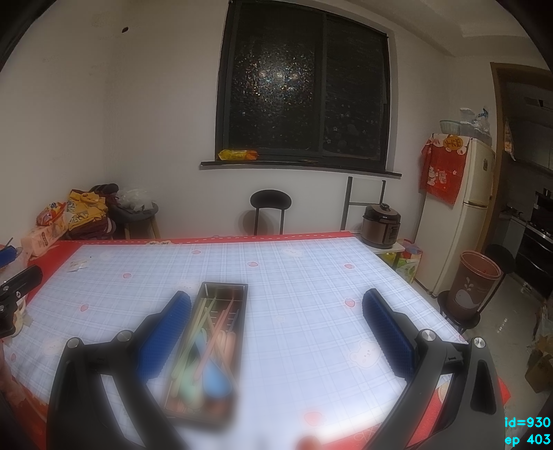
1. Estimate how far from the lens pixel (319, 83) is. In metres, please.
It's 1.30 m away.
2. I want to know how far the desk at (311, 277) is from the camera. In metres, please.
It's roughly 0.53 m from the lens.
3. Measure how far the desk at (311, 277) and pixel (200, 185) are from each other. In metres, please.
1.07 m
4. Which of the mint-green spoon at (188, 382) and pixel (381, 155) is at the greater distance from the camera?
Pixel (381, 155).
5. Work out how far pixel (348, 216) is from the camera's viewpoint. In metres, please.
I'd say 1.63 m.
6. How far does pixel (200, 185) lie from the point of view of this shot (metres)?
1.32 m or so.
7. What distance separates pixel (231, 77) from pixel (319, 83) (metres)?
Best guess: 0.65 m.
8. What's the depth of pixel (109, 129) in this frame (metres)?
1.01 m from the camera.
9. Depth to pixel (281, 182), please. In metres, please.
The depth is 1.42 m.
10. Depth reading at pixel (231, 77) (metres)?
About 1.17 m.
